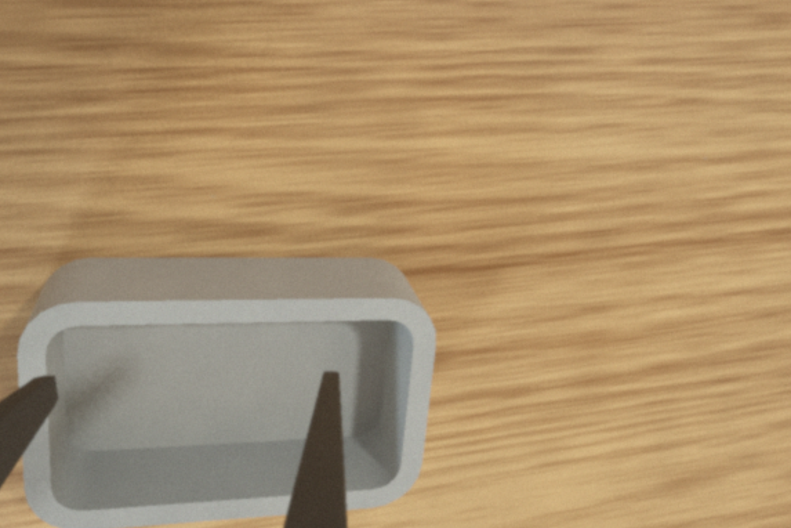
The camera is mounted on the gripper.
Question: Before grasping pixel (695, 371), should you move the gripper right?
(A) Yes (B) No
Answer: A

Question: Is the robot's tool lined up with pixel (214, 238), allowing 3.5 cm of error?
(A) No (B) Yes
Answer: B

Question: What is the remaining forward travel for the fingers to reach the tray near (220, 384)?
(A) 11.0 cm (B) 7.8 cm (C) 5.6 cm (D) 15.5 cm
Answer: A

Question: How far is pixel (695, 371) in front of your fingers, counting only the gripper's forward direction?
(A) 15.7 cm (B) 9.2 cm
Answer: A

